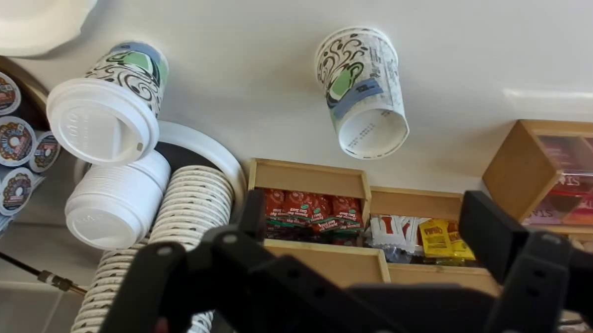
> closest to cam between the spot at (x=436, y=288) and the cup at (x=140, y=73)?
It looks like the spot at (x=436, y=288) is nearer.
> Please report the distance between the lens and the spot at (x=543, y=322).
About 7.4 centimeters from the camera.
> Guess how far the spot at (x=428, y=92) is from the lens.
43.1 centimeters or so.
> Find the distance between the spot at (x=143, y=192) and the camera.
About 42.1 centimeters.
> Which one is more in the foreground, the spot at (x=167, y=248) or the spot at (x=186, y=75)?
The spot at (x=167, y=248) is in front.
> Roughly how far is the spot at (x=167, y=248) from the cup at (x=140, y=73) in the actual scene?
About 26.5 centimeters, straight-line.
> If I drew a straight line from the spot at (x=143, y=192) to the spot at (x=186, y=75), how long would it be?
approx 14.5 centimeters
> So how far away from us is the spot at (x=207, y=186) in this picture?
Somewhere near 46.0 centimeters.
